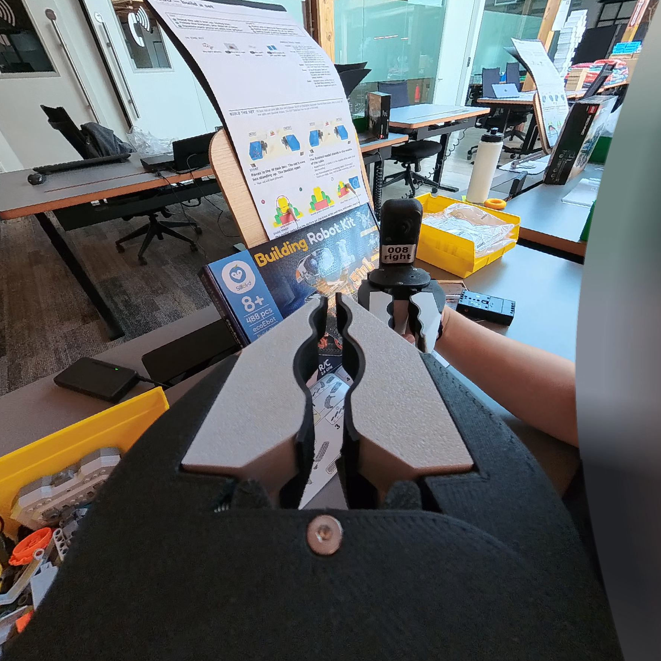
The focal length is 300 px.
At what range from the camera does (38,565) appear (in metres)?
0.304

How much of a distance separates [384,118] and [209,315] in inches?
86.56

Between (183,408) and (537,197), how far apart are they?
1378mm

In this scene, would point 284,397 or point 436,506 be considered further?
point 284,397

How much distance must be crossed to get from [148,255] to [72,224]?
1213 mm

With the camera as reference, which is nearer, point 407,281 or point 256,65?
point 407,281

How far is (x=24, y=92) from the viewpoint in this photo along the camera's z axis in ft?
9.300

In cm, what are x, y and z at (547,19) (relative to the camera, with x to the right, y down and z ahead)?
(353.0, -506.8, 476.3)

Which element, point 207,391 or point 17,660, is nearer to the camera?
point 17,660

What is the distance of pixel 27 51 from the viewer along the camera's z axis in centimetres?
272.9

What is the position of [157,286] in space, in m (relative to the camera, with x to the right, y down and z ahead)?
(-1.188, -0.304, 2.072)

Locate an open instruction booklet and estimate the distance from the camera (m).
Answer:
(328, 412), 0.451 m

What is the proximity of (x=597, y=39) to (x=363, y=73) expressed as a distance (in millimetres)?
5970

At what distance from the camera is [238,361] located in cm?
9.4

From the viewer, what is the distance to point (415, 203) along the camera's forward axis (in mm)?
320

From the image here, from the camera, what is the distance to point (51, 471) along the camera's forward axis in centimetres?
35.4

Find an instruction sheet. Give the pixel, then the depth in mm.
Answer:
[285, 101], 500 mm

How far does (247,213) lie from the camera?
1.592 ft

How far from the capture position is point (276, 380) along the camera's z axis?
8.7 centimetres

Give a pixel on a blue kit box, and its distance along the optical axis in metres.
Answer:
(282, 288), 0.447 metres

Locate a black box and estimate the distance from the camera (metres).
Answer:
(486, 307), 0.602 metres
